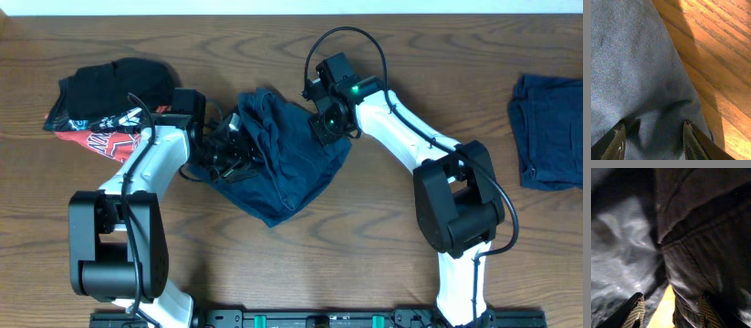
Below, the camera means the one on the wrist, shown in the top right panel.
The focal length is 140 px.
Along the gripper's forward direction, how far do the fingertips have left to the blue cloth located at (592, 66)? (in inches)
1.2 inches
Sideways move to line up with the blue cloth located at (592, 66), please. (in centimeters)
left by 4.6 centimeters
